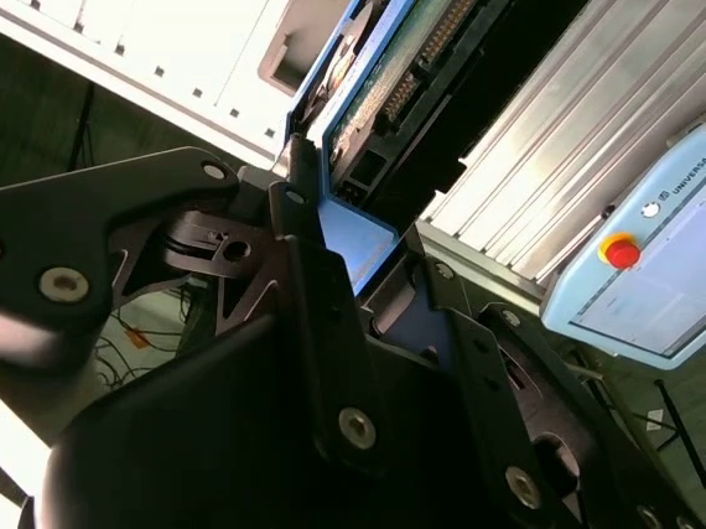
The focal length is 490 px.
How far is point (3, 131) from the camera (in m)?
1.37
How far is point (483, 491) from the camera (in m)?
0.07
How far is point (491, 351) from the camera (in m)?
0.10
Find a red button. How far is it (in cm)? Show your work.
Pixel: (622, 253)
Edges: (612, 243), (634, 265)
Size in pixels = √((634 − 612)² + (265 − 243)²) = 31 px
Actual size ≈ 3.1 cm
Depth = focal length × actual size / size in pixels = 490 × 3.1 / 31 = 49.0 cm
